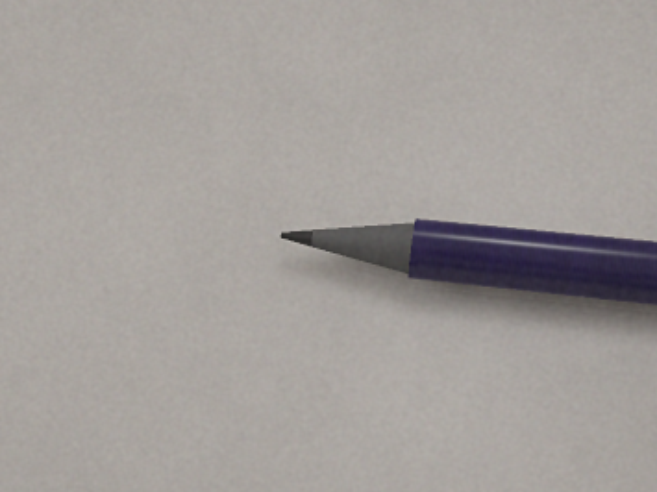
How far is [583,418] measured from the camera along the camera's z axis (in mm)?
150

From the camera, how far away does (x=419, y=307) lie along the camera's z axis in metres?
0.162

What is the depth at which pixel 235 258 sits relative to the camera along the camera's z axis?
0.557ft

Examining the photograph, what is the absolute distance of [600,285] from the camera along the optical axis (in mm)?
154

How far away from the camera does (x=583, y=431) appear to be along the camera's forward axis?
0.149 m

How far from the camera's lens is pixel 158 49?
0.198 metres
